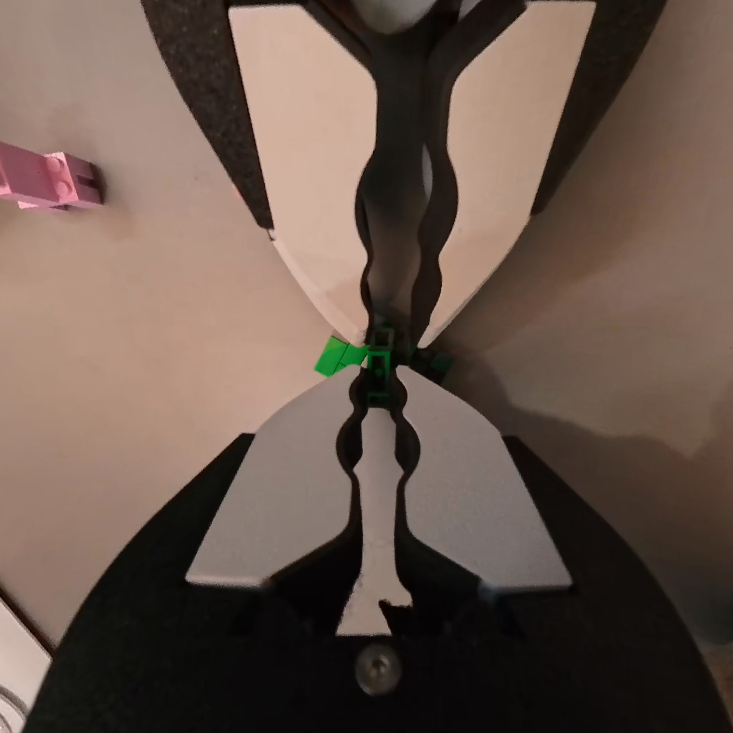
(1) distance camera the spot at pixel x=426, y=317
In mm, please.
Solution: I'd say 126mm.
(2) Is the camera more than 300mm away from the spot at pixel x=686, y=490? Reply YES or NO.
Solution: NO.
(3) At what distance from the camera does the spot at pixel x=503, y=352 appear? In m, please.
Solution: That's 0.169m.
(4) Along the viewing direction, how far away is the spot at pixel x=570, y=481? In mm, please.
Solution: Its depth is about 179mm.
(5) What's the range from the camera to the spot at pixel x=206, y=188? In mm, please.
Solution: Estimated at 164mm.
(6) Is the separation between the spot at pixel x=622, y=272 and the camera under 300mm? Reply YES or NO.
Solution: YES.
